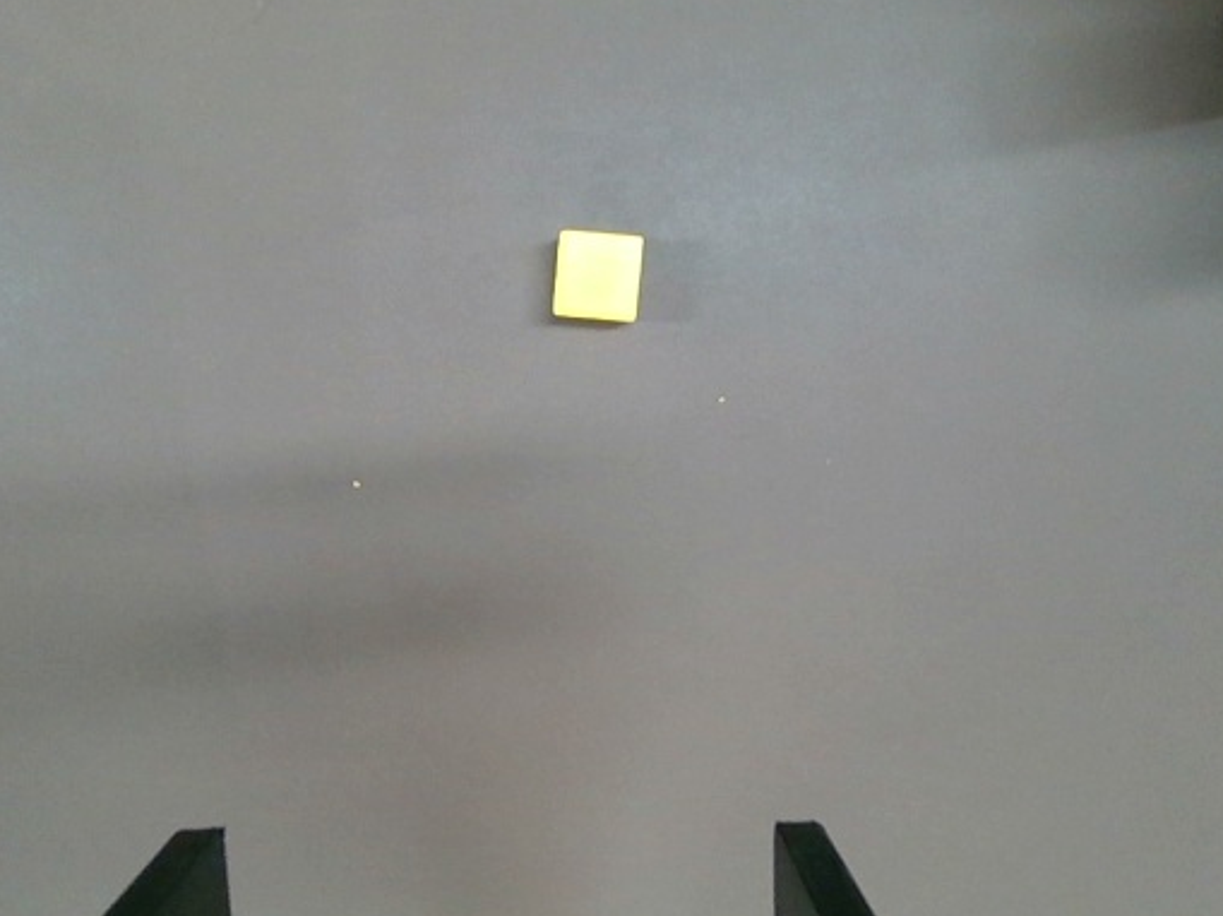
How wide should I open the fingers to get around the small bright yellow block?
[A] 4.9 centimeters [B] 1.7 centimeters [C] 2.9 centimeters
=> [A]
